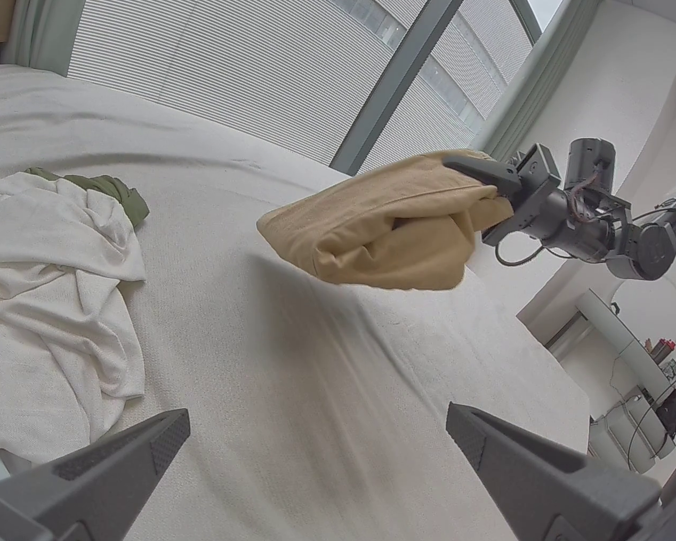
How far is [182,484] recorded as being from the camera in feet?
0.435

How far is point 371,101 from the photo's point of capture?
130.6cm

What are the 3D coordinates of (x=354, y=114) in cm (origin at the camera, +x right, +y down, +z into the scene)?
(9.7, -81.4, 134.1)

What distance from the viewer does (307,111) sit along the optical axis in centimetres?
120.6

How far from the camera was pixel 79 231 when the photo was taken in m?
0.170

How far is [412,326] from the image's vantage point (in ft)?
1.502

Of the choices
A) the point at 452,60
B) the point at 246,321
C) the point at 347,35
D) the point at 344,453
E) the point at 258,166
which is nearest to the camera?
the point at 344,453

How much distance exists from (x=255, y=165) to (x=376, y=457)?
692 mm

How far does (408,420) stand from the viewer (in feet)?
0.956

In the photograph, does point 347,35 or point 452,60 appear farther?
point 452,60

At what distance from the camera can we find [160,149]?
456 millimetres

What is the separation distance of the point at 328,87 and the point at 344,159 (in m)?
0.385

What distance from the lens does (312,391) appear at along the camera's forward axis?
256mm

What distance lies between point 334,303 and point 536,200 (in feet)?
0.903

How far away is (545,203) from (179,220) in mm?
427

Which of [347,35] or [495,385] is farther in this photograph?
[347,35]

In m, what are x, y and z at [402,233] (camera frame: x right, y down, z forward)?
(0.046, -0.026, 0.194)

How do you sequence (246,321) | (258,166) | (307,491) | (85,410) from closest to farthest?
1. (85,410)
2. (307,491)
3. (246,321)
4. (258,166)

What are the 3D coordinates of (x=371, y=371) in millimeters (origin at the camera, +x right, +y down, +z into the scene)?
(42, 123, 325)

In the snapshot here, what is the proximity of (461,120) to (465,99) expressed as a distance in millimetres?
134

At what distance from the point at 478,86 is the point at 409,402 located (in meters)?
1.823

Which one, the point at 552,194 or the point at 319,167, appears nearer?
the point at 552,194

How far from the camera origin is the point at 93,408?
0.391 feet
